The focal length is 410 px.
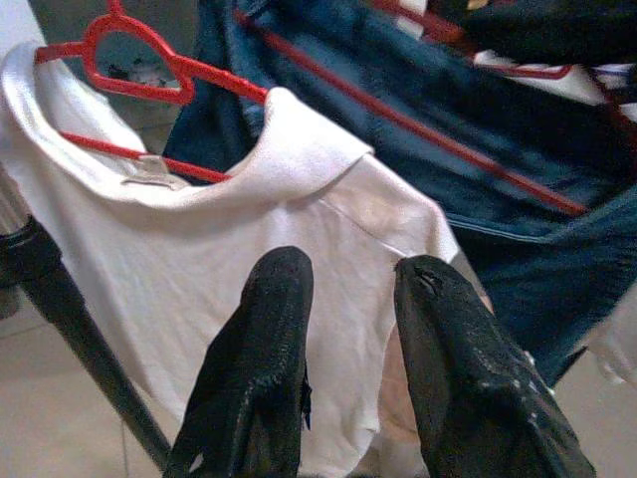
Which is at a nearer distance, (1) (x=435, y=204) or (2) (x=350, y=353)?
(1) (x=435, y=204)

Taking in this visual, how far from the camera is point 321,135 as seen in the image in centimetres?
18.3

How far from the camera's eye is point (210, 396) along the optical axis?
0.062 meters

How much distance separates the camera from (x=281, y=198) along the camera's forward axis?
8.11 inches

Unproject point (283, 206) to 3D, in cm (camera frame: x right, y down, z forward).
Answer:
(-2.1, -1.8, 21.5)

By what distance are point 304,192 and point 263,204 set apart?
0.029 metres

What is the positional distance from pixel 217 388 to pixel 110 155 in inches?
9.31

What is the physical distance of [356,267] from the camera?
8.86 inches

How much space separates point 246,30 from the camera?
0.272 meters

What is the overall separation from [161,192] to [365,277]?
0.407ft

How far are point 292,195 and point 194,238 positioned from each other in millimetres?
90

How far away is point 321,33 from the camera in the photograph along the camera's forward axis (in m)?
0.262

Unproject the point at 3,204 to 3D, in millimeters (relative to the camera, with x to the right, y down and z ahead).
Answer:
(-182, -20, 228)

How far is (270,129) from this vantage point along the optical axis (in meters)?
0.183

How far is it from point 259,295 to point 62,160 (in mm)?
219

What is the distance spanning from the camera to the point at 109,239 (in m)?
0.280

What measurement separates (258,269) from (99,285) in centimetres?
26.8

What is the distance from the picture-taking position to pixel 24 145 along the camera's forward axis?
24.4 cm

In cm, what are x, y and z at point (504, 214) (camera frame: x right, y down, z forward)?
(11.3, -1.6, 24.9)
